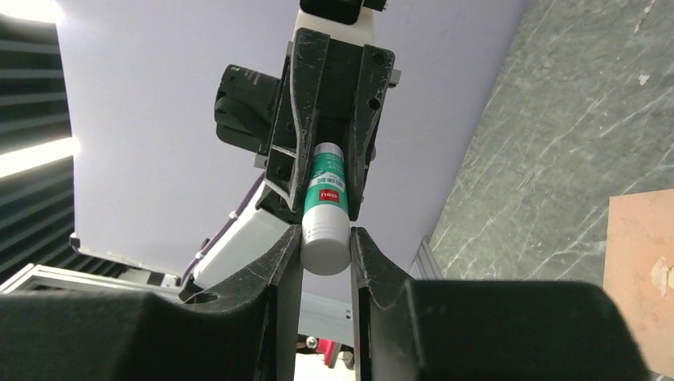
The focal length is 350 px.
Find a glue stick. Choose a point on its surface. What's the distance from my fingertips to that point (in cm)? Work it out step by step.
Where the fingertips would meet: pixel (329, 232), depth ≈ 14.9 cm
Glue stick: pixel (323, 253), depth ≈ 12.8 cm
Ahead = object depth − fingertip depth = 12.8 − 14.9 = -2.1 cm
Right of the fingertips ≈ -0.1 cm
Down from the fingertips ≈ 0.5 cm
Total distance = √(ahead² + right² + down²) = √((-2.1)² + (-0.1)² + 0.5²) = 2.2 cm
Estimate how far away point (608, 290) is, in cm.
35.0
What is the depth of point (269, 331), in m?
0.08
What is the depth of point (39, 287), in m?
0.83
